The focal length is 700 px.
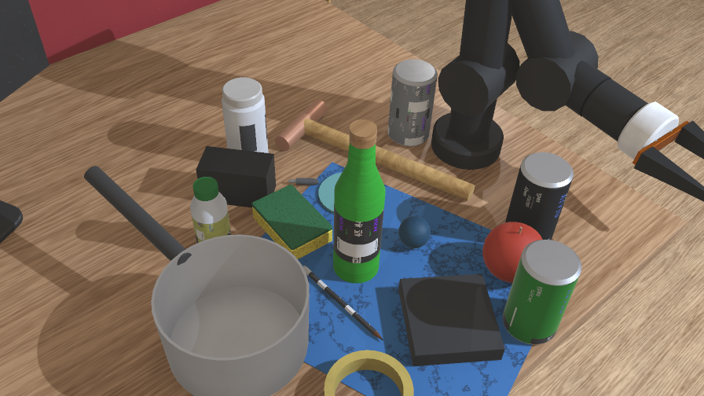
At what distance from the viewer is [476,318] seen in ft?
2.72

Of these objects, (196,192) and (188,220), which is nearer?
(196,192)

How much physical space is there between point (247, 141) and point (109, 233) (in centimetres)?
22.7

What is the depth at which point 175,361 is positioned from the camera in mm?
736

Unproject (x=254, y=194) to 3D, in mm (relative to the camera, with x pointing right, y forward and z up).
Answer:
(-135, 963, 5)

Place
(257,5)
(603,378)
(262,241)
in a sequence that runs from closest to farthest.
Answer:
(262,241) → (257,5) → (603,378)

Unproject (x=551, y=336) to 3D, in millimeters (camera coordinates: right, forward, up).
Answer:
(238, 830, -165)

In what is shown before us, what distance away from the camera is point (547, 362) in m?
1.51

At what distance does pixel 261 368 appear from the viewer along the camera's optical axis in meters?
0.73

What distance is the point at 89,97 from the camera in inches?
45.37

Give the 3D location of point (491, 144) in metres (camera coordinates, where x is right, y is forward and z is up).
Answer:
(0.209, 1.044, 0.081)

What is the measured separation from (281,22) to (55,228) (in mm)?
607

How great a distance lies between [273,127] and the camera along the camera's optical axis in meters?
1.11

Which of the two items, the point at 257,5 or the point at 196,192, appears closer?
the point at 196,192

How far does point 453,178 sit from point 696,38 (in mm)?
1910

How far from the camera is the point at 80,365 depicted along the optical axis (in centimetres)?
79.6

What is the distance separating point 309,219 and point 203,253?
16.5 cm

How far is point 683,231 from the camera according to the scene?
1806 millimetres

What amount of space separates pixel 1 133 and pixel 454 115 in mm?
697

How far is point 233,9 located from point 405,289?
0.76 metres

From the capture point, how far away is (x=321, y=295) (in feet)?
2.88

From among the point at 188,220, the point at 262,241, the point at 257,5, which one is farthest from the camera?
the point at 257,5

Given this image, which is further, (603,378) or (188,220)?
(603,378)
